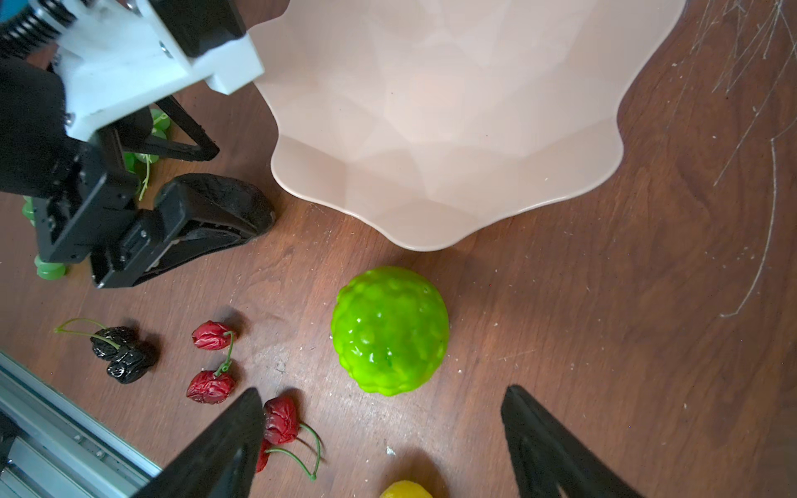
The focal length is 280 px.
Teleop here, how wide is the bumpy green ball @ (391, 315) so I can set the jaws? The bumpy green ball @ (391, 315): about 0.069 m.
